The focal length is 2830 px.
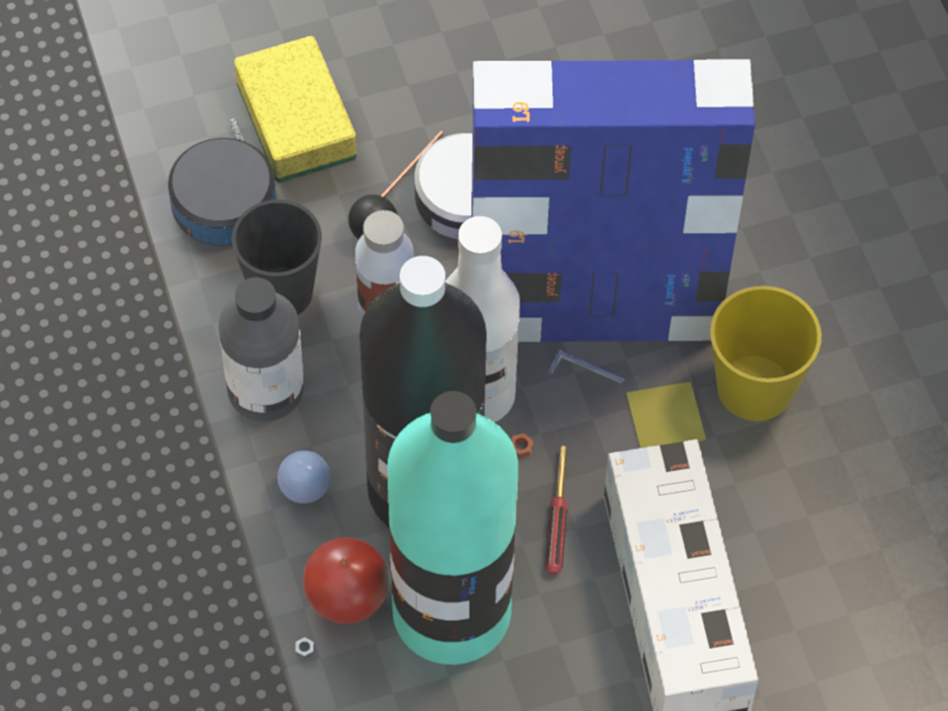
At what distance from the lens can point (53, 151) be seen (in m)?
3.173

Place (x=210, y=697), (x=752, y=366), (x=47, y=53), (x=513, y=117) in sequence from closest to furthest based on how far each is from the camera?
(x=513, y=117)
(x=752, y=366)
(x=210, y=697)
(x=47, y=53)

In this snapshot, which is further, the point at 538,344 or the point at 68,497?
the point at 68,497

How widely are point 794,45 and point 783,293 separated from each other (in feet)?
0.999

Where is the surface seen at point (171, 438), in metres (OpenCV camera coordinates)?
(-0.320, 0.088, 2.996)

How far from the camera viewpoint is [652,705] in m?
2.072

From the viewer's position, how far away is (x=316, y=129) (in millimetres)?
2276

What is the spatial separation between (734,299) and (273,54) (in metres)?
0.445

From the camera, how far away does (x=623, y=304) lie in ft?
7.132

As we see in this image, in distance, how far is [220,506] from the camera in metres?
2.958

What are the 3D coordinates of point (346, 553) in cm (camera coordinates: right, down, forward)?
(-9.3, 14.4, 206.8)

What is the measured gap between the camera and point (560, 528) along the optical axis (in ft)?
6.983

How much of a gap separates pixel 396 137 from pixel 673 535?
45.2cm

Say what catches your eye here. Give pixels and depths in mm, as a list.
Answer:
- hex key [582,363]: 2208 mm
- sponge [295,109]: 2286 mm

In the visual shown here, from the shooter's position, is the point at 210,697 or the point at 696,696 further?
the point at 210,697

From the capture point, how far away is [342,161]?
2299 millimetres

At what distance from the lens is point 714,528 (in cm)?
206.3

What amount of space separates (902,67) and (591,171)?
1.485ft
